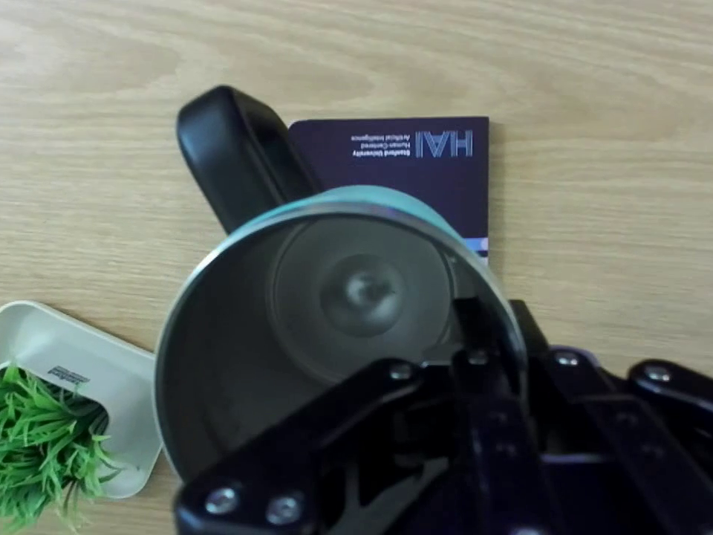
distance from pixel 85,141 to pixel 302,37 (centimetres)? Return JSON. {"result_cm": 16.0}
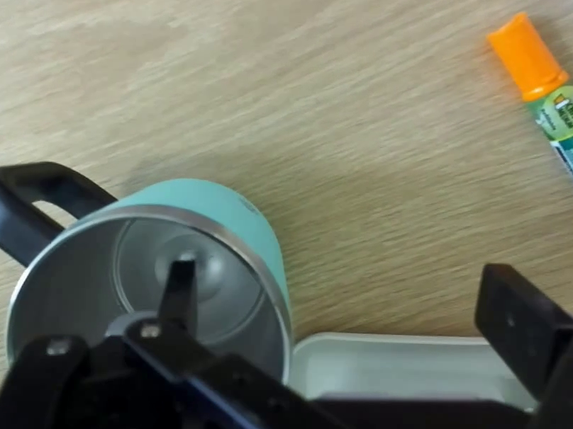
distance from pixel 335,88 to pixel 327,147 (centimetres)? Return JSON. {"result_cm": 2.9}
